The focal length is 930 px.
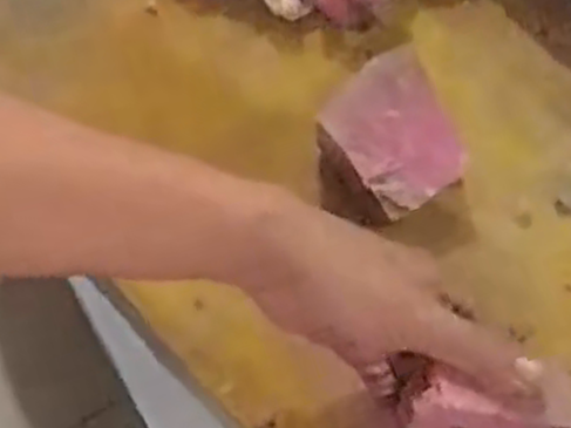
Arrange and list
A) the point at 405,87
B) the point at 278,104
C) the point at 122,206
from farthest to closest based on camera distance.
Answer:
the point at 278,104
the point at 405,87
the point at 122,206

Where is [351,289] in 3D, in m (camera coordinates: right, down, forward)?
(0.027, 0.031, 0.389)

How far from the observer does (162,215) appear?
1.250 ft

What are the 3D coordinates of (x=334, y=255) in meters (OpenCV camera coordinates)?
(0.020, 0.017, 0.386)

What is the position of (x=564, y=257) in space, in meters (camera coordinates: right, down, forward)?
(0.153, 0.024, 0.509)

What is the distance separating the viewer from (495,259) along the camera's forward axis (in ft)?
1.669

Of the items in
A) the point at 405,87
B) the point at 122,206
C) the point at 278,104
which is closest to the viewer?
the point at 122,206

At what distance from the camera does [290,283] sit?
39.8cm

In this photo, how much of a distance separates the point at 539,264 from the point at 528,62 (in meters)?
0.126

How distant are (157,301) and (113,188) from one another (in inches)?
6.16

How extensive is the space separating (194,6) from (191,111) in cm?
6.7

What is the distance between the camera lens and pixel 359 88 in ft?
1.641

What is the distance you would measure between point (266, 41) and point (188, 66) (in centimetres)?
5.0

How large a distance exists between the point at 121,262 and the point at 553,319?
237mm

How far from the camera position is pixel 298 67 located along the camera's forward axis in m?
0.558

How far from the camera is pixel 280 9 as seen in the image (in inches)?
22.09

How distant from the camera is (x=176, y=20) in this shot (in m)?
0.572

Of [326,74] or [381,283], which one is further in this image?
[326,74]

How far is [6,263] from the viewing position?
377 mm

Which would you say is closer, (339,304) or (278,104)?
(339,304)

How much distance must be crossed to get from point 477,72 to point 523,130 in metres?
0.045

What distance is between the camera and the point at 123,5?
576 mm
